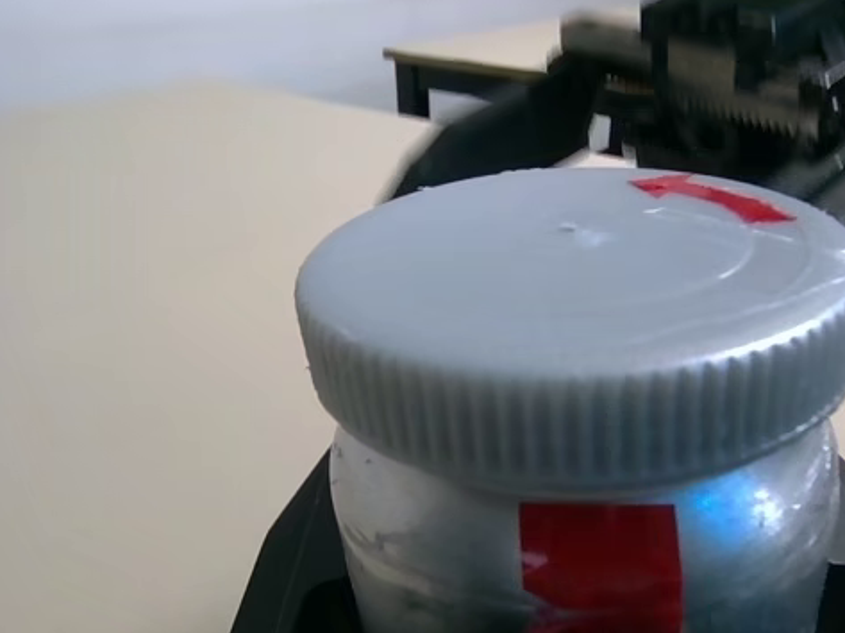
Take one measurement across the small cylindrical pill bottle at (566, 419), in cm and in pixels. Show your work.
Real size ≈ 5.7 cm
Edges: (312, 379), (835, 462)
Size in pixels = sqrt((835 - 312)^2 + (462 - 379)^2) = 530 px
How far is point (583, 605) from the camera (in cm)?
6.6
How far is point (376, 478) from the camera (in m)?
0.07
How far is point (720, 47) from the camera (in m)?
0.17
